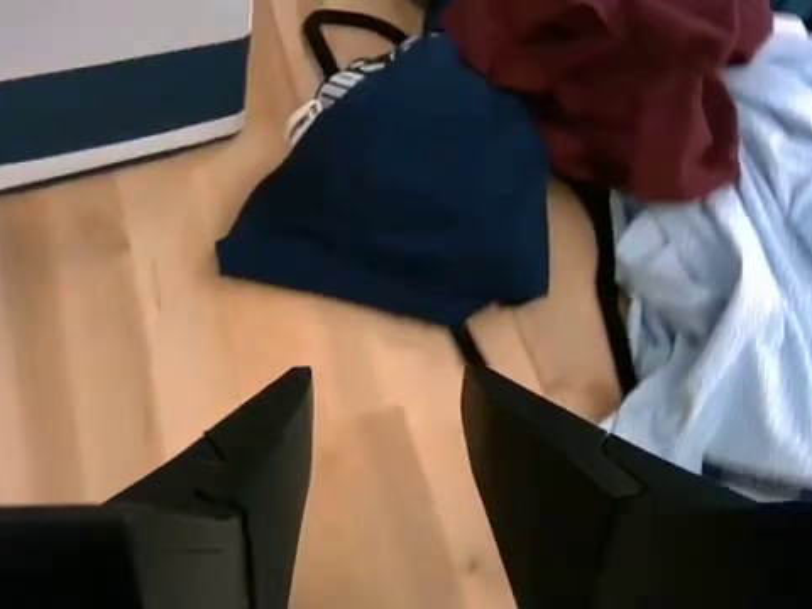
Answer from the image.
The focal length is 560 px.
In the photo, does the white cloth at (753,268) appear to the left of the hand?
No.

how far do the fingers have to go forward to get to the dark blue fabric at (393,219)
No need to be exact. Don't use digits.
Two hundred twenty-eight millimetres.

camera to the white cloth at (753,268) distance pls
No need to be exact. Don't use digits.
Three hundred seven millimetres.

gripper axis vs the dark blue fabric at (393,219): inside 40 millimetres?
Yes.

